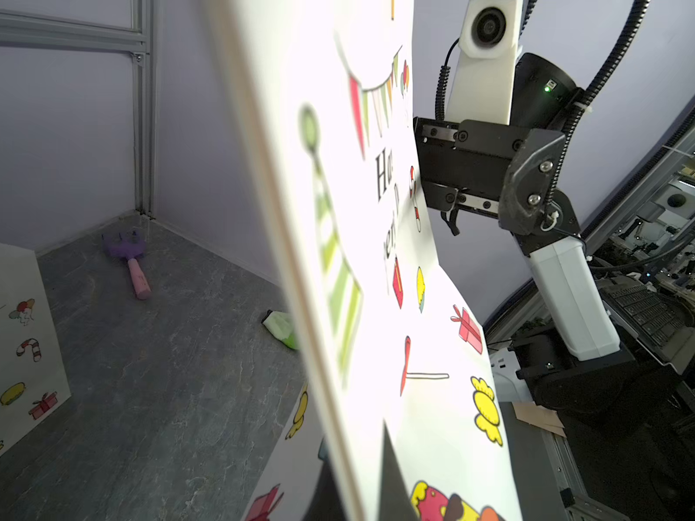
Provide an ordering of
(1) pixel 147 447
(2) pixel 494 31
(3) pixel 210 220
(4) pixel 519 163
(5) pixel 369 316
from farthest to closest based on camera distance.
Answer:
1. (3) pixel 210 220
2. (1) pixel 147 447
3. (2) pixel 494 31
4. (4) pixel 519 163
5. (5) pixel 369 316

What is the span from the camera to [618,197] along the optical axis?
55.8cm

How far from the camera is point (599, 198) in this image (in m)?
0.575

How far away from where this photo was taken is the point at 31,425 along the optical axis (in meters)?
0.412

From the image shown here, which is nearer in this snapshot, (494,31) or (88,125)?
(494,31)

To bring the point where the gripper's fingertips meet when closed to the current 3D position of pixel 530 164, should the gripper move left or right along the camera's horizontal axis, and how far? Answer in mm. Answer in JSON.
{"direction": "right", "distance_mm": 98}

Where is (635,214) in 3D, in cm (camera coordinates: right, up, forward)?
(55.4, 8.4, 55.2)

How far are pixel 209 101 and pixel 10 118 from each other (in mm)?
319

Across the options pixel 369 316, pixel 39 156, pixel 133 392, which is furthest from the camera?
pixel 39 156

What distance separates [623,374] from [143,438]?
670 millimetres

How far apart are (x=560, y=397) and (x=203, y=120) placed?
0.831 m

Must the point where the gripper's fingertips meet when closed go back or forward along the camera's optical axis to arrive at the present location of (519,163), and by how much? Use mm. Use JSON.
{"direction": "forward", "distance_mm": 59}

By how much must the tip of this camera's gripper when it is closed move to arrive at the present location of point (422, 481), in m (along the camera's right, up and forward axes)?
(0.028, -0.032, 0.019)

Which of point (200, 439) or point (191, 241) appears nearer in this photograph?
point (200, 439)

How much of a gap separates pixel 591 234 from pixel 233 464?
77.5 centimetres

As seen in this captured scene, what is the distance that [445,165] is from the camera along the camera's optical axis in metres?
0.218

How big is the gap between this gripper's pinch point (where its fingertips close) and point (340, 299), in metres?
0.045

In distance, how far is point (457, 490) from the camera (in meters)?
0.116

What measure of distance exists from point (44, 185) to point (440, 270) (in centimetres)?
76.6

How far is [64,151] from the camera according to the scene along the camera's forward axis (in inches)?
23.04

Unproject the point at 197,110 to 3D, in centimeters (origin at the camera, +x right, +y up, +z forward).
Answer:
(-34.2, 32.1, 67.0)

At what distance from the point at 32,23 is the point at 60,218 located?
34.1 cm

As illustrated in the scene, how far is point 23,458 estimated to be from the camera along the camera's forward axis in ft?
1.291

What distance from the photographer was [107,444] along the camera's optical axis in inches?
17.09

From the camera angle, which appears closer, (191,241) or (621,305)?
(621,305)

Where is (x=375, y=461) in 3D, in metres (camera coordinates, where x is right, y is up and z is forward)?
(0.007, -0.044, 0.069)

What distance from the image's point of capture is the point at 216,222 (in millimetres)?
785
